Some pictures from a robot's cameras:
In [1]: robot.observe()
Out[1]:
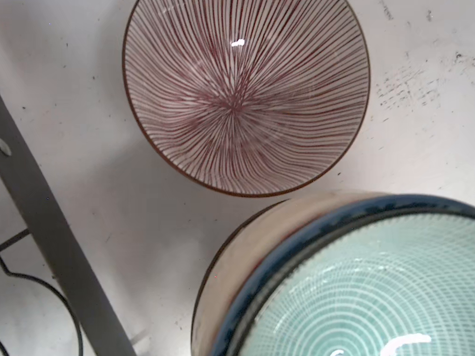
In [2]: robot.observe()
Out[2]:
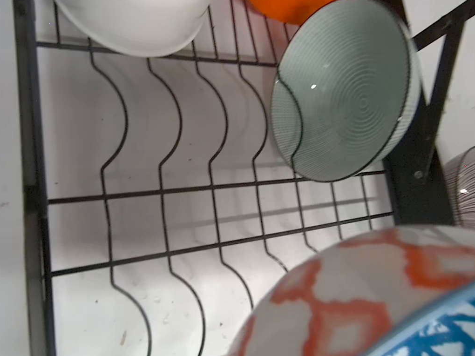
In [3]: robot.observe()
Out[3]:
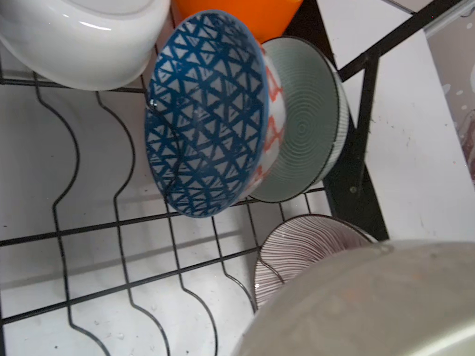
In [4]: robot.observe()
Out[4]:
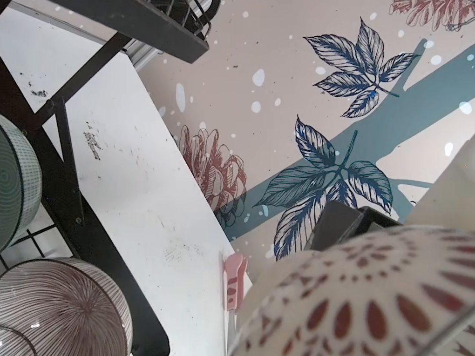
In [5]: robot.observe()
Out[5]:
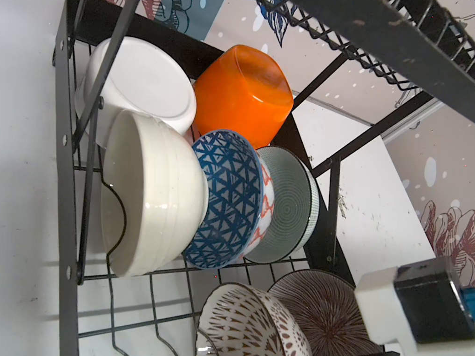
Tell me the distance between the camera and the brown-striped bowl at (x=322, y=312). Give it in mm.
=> 302
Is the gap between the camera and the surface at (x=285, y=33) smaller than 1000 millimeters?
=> yes
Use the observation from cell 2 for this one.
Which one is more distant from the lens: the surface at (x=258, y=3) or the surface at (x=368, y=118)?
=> surface at (x=258, y=3)
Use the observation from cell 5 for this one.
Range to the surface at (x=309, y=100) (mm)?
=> 685
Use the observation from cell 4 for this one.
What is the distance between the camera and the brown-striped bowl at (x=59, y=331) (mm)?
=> 248
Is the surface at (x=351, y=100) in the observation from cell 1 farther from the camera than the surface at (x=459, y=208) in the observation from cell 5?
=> no
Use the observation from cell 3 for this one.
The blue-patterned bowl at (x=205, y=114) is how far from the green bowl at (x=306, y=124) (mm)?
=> 77
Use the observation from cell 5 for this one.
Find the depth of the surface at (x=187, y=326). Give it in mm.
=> 275
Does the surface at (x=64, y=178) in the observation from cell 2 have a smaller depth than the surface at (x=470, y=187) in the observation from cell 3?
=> yes
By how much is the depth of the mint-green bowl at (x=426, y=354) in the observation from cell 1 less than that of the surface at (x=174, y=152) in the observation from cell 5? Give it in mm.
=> 87
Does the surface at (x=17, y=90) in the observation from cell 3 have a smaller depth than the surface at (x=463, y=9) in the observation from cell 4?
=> yes
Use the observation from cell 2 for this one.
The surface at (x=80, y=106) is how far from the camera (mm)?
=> 208
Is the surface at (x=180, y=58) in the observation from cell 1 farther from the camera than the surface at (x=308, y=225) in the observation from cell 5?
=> no
